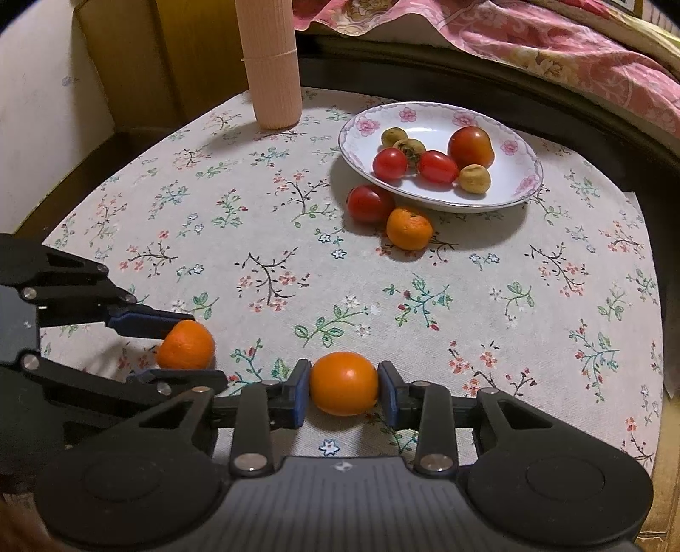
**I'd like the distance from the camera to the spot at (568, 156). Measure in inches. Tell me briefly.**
About 10.5 inches.

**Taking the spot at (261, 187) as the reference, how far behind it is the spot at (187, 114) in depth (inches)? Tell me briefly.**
That's about 13.6 inches.

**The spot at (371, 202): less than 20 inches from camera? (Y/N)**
Y

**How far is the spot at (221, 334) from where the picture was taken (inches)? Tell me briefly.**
7.4 inches.

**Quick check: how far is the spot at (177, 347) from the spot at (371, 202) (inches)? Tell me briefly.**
Looks like 6.1 inches.

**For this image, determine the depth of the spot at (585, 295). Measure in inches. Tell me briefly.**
7.2 inches or so.

